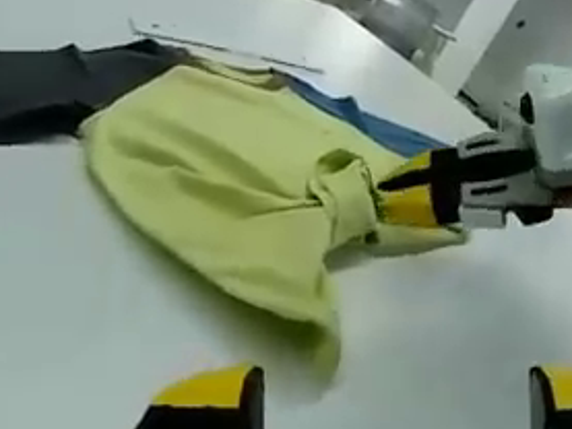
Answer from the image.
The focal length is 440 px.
The spot at [129, 425] is how far from the camera?
[A] 15 cm
[B] 10 cm
[C] 7 cm
Answer: A
Between the spot at [442, 411] and the spot at [176, 374], which is further from where the shot was taken?
[A] the spot at [176, 374]
[B] the spot at [442, 411]
Answer: B
Find the distance between the spot at [145, 236] and the camera.
[A] 24 cm
[B] 11 cm
[C] 5 cm
[D] 49 cm
Answer: A
Which of the spot at [87, 227] and the spot at [75, 89] is at the greater distance from the camera?
[A] the spot at [87, 227]
[B] the spot at [75, 89]
Answer: B
Quick sanity check: the spot at [403, 91] more than 30 cm out from the camera?
[A] Yes
[B] No
Answer: A
Not the pixel distance, the real one: how far is the spot at [145, 236] from the spot at [403, 91]?
[A] 36 cm
[B] 63 cm
Answer: B
